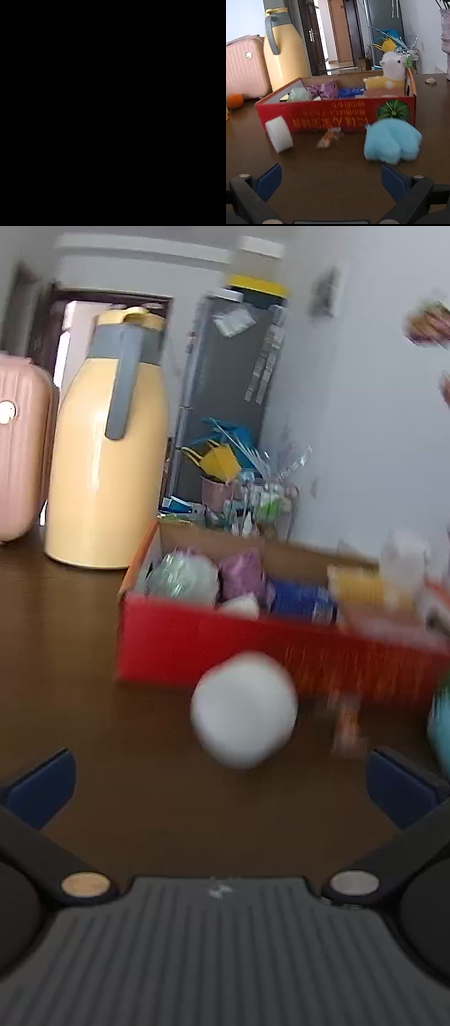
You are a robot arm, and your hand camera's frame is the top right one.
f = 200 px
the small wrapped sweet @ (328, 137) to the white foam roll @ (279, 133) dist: 3.4 inches
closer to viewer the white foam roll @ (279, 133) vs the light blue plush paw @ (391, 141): the light blue plush paw
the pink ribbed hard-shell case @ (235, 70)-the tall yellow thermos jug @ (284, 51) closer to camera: the tall yellow thermos jug
